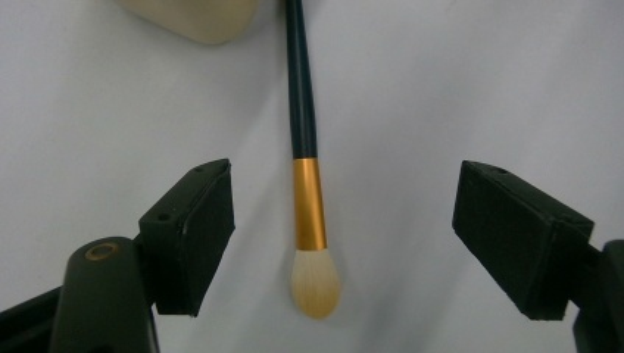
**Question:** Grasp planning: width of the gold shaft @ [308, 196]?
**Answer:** 1.3 centimetres, roughly.

